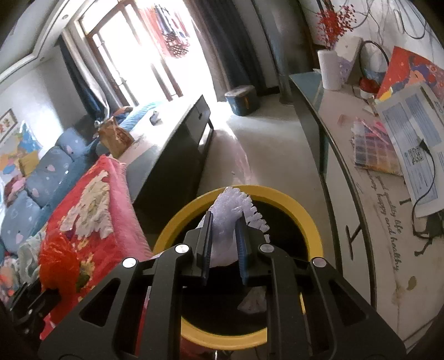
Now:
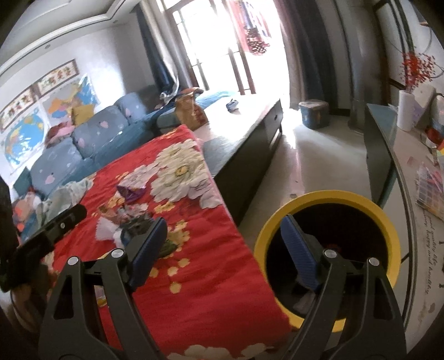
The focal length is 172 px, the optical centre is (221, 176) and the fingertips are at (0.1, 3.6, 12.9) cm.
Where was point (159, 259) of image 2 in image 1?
[81, 289]
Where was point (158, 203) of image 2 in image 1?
[80, 241]
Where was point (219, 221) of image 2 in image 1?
[109, 249]
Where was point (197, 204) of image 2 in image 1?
[99, 236]
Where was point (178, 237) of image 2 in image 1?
[89, 268]
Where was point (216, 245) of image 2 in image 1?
[107, 271]
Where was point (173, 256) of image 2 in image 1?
[88, 284]
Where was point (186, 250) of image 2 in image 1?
[93, 278]
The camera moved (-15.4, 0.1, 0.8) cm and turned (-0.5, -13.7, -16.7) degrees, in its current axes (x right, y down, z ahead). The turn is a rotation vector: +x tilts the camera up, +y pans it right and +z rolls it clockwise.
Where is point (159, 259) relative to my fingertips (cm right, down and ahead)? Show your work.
In image 1: (81, 289)
Lens distortion: too large to triangulate
Depth by eye ≈ 22.8 cm
Right of the camera ≈ -9.6 cm
Down from the camera ≈ 12.8 cm
From the fingertips = (right, down, depth) − fingertips = (-9.6, 12.8, 22.8) − (0.1, 3.6, 12.9) = (-9.7, 9.2, 9.9) cm
Is that point where the fingertips would close? no
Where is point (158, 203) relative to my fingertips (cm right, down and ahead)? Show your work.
In image 1: (80, 241)
Lens distortion: too large to triangulate
Depth by eye ≈ 34.4 cm
Right of the camera ≈ -13.4 cm
Down from the camera ≈ 5.9 cm
From the fingertips = (right, down, depth) − fingertips = (-13.4, 5.9, 34.4) − (0.1, 3.6, 12.9) = (-13.5, 2.3, 21.5) cm
Is that point where the fingertips would close? no
